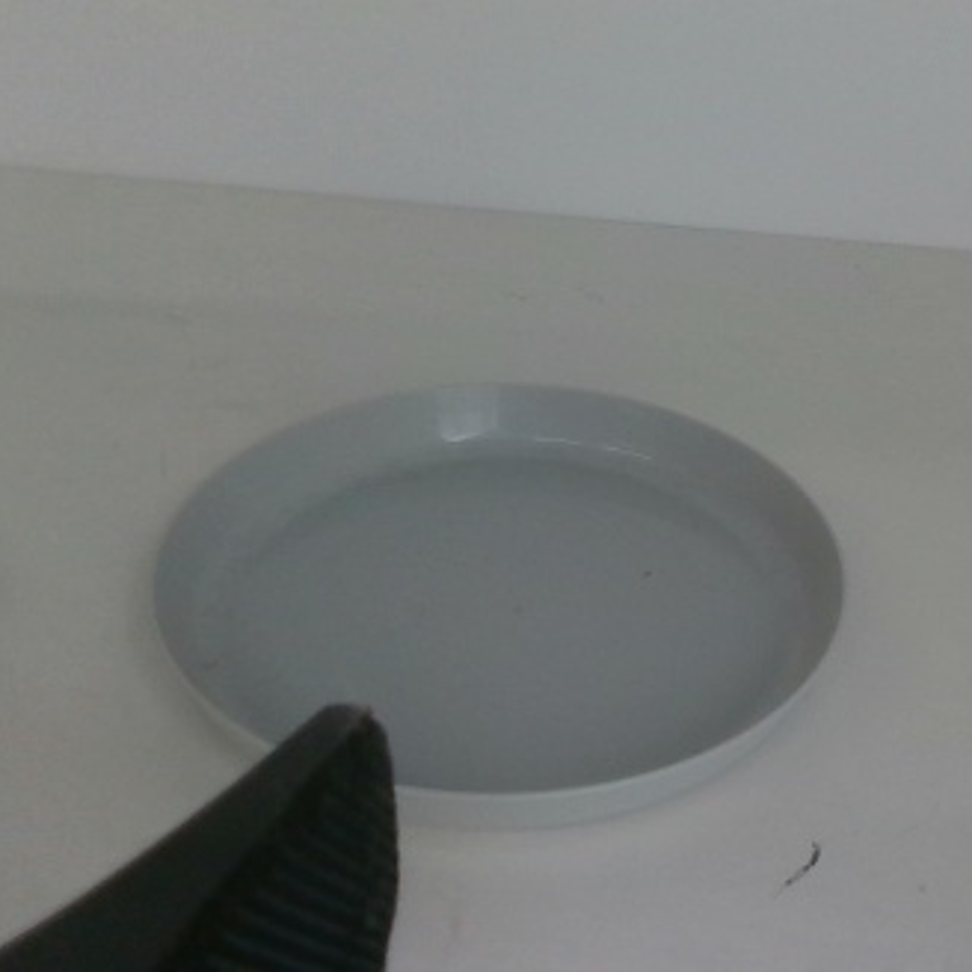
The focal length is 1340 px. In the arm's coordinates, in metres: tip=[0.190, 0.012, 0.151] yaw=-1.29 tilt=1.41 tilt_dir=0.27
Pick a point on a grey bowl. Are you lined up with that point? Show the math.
Grey bowl: pixel (499, 588)
Spot straight below the gripper: below the picture
Error right in the picture: about -0.048 m
Error up in the picture: about 0.233 m
Picture right, in the arm's axes = (cos(yaw), sin(yaw)) = (cos(-1.29), sin(-1.29)) = (0.277, -0.961)
Picture up, in the arm's axes = (-sin(yaw), cos(yaw)) = (0.961, 0.277)
Move = error right * picture right + error up * picture up = -0.048 * (0.277, -0.961) + 0.233 * (0.961, 0.277) = (0.211, 0.111) m
Target = tip + move = (0.190, 0.012) + (0.211, 0.111) = (0.401, 0.123) m
Distance to move = sqrt(0.211^2 + 0.111^2) = 0.238 m
Lined up (within 0.02 m)? 0.238 >= 0.02, so no
